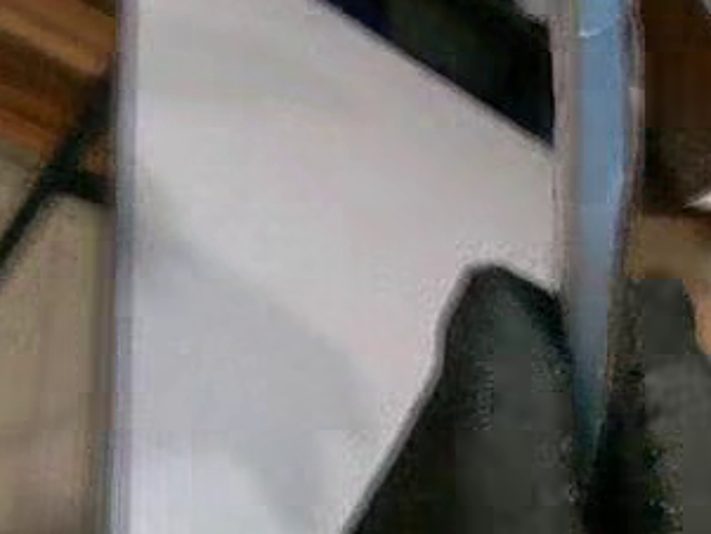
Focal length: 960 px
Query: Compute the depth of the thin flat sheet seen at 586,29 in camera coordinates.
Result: About 8.7 centimetres from the camera.
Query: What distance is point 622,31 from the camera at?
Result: It's about 8.6 centimetres away.
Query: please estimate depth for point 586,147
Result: Estimated at 8.5 centimetres.
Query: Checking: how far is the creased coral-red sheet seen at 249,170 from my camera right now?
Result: The camera can't see the creased coral-red sheet from here.
